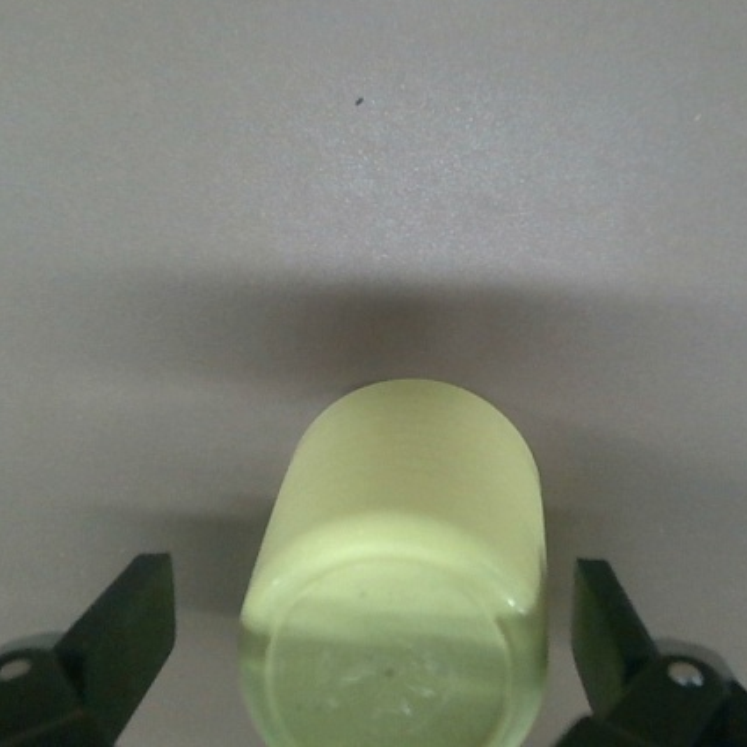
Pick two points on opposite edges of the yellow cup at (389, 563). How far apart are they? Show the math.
Physical span ≈ 5.4 cm
Edge pixels: (257, 563), (543, 563)
Span in pixels = 543 − 257 = 286 px
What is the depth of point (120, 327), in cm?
19.8
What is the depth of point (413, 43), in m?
0.187
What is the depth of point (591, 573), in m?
0.138
